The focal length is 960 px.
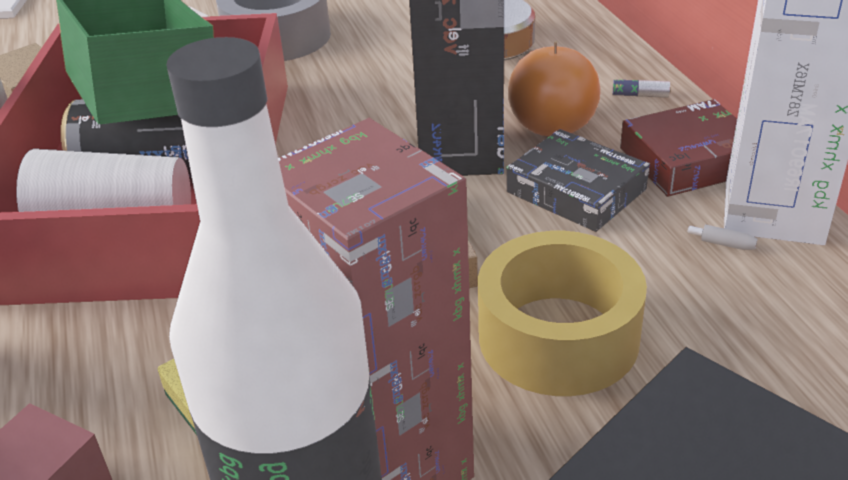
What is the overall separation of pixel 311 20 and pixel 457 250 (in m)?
0.57

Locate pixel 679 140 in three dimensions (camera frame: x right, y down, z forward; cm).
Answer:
(20.1, -7.8, 75.9)

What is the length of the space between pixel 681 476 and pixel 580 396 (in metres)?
0.11

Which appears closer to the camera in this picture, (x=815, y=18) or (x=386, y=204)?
(x=386, y=204)

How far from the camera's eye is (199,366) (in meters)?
0.36

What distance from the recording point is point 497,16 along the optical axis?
697mm

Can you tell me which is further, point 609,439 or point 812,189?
point 812,189

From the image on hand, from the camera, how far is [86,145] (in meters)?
0.76

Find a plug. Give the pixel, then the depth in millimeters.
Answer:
[725,237], 690 millimeters

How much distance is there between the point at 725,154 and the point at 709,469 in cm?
31.9

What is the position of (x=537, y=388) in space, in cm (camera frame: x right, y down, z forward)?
(7.0, 9.1, 59.2)

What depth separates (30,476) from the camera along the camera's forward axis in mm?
500

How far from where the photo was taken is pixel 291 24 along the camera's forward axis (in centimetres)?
93.8

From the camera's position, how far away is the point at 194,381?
1.193 feet

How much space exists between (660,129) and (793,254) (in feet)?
0.49

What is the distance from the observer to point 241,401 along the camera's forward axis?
358 mm

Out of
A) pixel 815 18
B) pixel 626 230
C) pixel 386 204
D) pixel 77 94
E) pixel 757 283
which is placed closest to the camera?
pixel 386 204

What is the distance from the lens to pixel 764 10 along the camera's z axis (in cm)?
60.0
